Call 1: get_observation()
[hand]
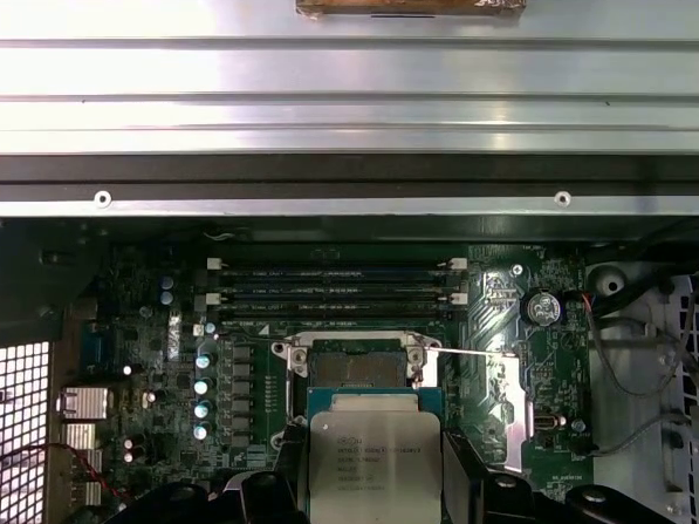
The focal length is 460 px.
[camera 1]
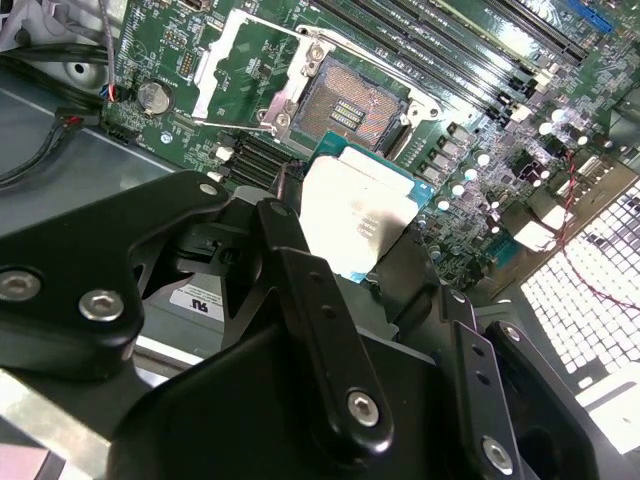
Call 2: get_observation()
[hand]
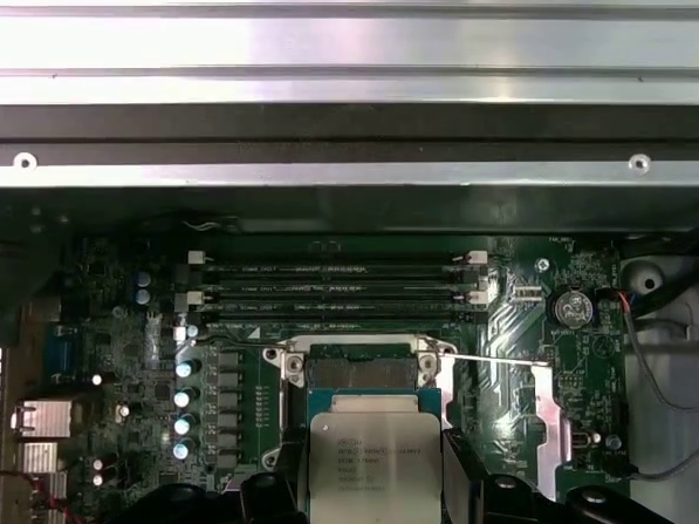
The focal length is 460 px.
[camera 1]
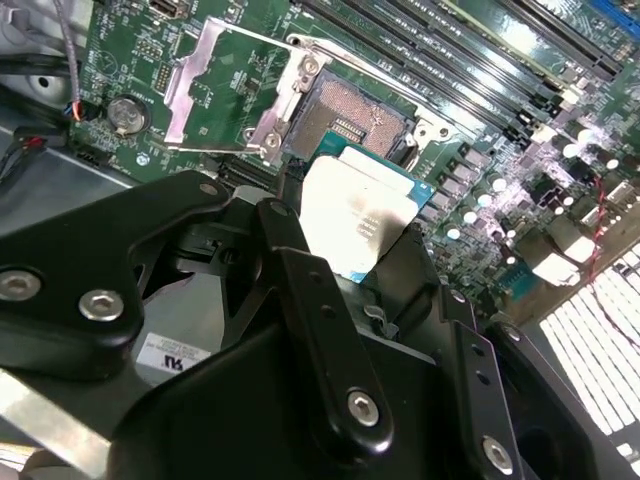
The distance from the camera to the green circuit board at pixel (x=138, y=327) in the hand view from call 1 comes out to 28.1 centimetres.
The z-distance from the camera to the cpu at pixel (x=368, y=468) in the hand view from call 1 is 14.8 centimetres.
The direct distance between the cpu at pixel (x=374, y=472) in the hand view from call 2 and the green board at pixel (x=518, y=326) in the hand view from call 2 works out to 13.5 centimetres.
